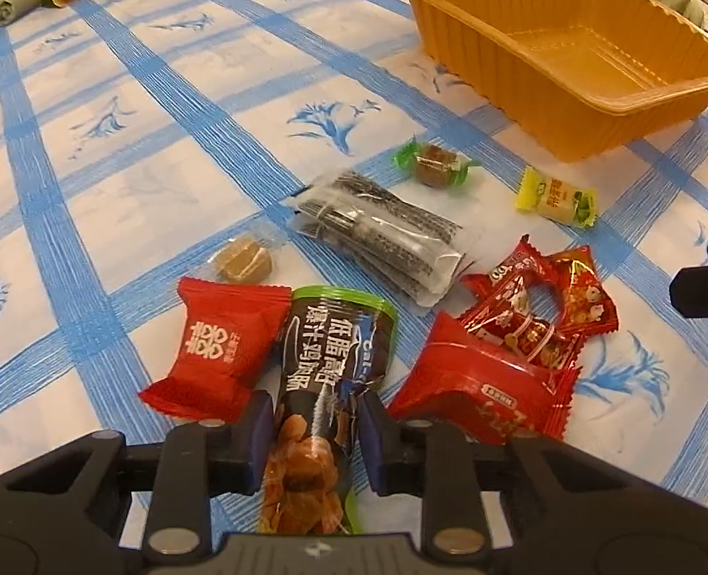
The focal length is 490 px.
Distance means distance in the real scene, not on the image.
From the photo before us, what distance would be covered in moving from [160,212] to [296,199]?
81 mm

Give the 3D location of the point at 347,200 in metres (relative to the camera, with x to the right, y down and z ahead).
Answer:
(-0.003, -0.040, 0.223)

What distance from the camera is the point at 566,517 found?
0.063m

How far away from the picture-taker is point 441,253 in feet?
0.685

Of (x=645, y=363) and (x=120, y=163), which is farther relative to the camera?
(x=120, y=163)

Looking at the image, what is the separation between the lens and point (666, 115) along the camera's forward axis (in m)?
0.287

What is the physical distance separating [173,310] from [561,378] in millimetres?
169

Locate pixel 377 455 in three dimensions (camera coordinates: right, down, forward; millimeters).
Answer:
(6, 38, 105)

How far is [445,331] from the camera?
0.189 m

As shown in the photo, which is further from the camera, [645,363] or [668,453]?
[645,363]

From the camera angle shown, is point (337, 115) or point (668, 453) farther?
point (337, 115)

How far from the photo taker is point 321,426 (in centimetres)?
15.3

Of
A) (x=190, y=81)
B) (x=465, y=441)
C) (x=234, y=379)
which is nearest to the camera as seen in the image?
(x=465, y=441)

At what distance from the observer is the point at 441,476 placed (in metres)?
0.080

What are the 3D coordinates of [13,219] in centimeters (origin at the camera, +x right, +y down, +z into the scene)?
(-20.9, -4.2, 24.5)

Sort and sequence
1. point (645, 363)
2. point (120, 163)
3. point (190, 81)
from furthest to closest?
point (190, 81) > point (120, 163) > point (645, 363)

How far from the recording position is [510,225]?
247 mm

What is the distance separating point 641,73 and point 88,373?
49.6 cm

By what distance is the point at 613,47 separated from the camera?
399mm

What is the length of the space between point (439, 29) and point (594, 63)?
173 mm

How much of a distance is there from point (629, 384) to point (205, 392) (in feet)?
0.594

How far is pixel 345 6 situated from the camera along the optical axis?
16.17 inches

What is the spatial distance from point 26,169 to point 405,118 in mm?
260
